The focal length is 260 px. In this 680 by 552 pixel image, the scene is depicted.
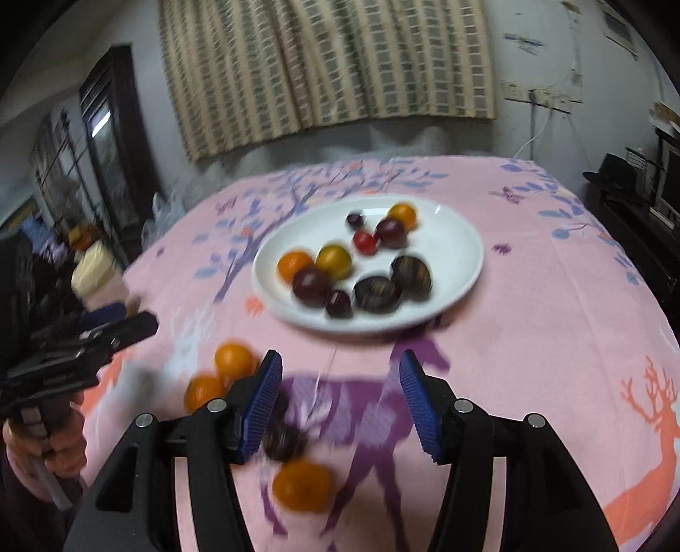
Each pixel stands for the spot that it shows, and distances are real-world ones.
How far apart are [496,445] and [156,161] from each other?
1.867 meters

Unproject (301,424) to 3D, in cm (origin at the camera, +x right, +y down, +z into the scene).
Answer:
(-3.0, 10.1, 17.5)

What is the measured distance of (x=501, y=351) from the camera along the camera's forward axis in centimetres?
18.1

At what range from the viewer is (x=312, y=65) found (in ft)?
2.358

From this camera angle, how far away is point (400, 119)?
2.878ft

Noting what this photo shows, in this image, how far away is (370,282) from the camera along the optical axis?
0.237 metres

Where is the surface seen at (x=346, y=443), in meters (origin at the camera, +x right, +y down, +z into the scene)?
(0.003, 0.106, 0.159)

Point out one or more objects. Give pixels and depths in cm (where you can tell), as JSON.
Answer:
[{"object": "jar", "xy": [100, 276]}, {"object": "dark fruit", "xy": [283, 440], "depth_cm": 14.4}]

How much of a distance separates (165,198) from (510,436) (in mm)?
1902

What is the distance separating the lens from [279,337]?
9.52 inches

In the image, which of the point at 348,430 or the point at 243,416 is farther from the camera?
the point at 348,430

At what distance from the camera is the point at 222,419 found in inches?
2.68

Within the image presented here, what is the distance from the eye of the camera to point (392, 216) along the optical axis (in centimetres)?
29.6

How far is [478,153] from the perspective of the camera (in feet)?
2.878

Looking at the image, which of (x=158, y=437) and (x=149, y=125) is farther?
(x=149, y=125)

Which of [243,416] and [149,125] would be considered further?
[149,125]

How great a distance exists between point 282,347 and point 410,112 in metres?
0.958

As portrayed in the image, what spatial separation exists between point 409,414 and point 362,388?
41mm
